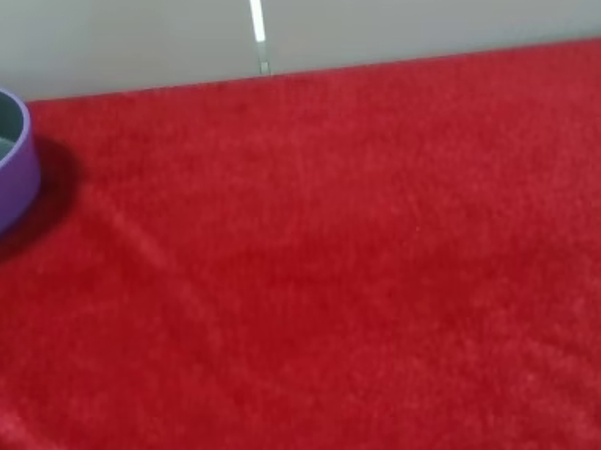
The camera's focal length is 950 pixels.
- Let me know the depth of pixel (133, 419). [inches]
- The camera sees pixel (133, 419) at a depth of 15.2 inches.
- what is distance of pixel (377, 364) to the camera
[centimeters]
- From the lens, pixel (377, 364) is about 40.0 centimeters away.
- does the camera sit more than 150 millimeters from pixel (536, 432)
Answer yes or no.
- yes
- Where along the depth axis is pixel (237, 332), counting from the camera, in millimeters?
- Pixel (237, 332) lies at roughly 423 millimeters from the camera.
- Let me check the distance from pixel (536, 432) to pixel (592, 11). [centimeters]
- The distance of pixel (536, 432) from pixel (592, 11) is about 34.6 centimeters.
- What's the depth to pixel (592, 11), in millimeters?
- In camera coordinates, pixel (592, 11) has a depth of 617 millimeters.
